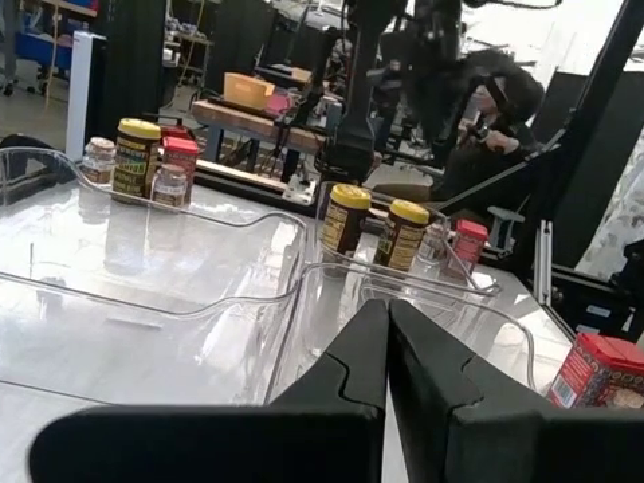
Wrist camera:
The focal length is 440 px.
Input: Can you tell how far the surface at (70, 195) is from the camera? Measure in m. Tell me briefly.
Output: Looking through the camera, the surface at (70, 195) is about 0.589m away.
Input: Tell me how far into the scene the surface at (568, 188) sits, measured from the camera. Measure in m. Tell me briefly.
Output: The surface at (568, 188) sits 0.730m from the camera.
Input: is the camera less than 0.8m away from the surface at (315, 274)
Output: Yes
Input: Could you tell me how far apart the surface at (315, 274) and the surface at (218, 204) really are? Measure in m. Tell me briefly.
Output: The Euclidean distance from the surface at (315, 274) to the surface at (218, 204) measures 0.243m.
Input: In the actual world, the surface at (577, 220) is how far from the surface at (192, 152)? Measure in m. Tell me briefly.
Output: The surface at (577, 220) and the surface at (192, 152) sit about 3.483m from each other.
Input: Depth ordering question: the surface at (577, 220) in front of the surface at (218, 204) relative to the camera?
Output: No
Input: Depth estimate for the surface at (192, 152), please. Measure in m. Tell me briefly.
Output: The camera sees the surface at (192, 152) at a depth of 0.638m.
Input: From the camera, how far is the surface at (200, 391)? Measure in m. Tell me briefly.
Output: The z-distance from the camera to the surface at (200, 391) is 0.323m.
